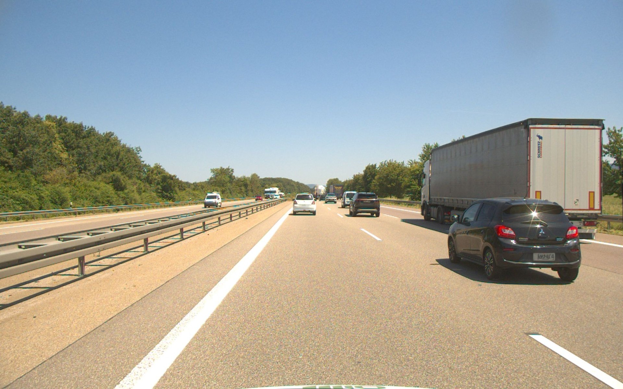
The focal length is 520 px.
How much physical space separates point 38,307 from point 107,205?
205 ft

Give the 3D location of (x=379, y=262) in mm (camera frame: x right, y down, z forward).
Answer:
(1423, 1534, 11862)

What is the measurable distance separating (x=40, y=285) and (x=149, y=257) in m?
3.77

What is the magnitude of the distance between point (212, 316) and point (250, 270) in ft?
13.1

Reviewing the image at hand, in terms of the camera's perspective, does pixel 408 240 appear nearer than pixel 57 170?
Yes

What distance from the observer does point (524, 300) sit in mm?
7676

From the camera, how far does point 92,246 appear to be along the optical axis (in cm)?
938

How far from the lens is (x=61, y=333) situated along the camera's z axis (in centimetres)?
573

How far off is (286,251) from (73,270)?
5.57m

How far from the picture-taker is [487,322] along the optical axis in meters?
6.36

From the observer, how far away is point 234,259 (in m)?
12.4

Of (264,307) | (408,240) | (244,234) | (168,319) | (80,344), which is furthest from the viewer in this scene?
(244,234)

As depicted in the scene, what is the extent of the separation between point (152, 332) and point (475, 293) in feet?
16.2

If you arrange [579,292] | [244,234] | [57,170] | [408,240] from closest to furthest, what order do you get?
[579,292] → [408,240] → [244,234] → [57,170]

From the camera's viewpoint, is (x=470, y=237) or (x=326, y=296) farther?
(x=470, y=237)

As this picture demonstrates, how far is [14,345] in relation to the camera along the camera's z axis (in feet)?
17.3

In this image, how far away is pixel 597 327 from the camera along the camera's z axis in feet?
20.2

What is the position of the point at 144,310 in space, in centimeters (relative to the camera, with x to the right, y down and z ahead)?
(-225, 149, 686)

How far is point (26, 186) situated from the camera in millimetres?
48092

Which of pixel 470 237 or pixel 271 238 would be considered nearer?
pixel 470 237

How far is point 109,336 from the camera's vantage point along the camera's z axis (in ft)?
18.5

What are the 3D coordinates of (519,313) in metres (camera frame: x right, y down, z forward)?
(2.64, 1.51, 6.80)

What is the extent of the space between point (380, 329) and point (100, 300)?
4085mm
